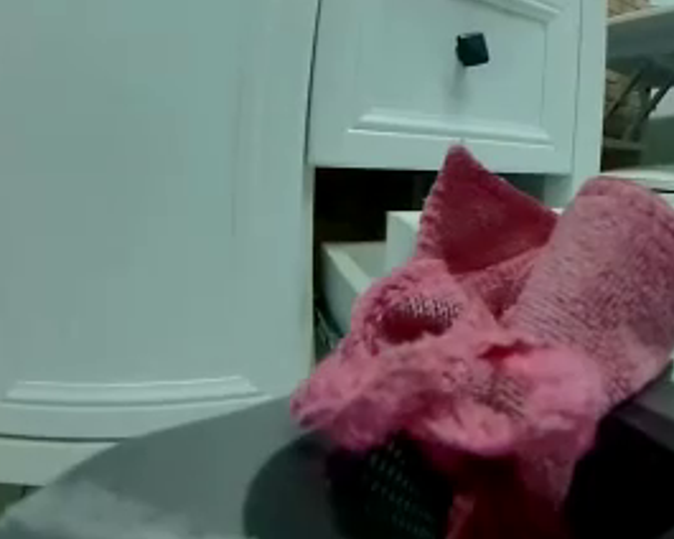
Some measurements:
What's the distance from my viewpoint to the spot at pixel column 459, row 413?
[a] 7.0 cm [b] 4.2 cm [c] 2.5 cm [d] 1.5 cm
a
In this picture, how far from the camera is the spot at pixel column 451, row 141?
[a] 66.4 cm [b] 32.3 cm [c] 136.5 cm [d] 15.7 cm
b
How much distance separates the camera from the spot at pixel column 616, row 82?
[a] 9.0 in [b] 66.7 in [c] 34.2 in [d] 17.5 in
c
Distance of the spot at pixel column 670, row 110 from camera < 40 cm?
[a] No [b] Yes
a
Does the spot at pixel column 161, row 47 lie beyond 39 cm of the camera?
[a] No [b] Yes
a
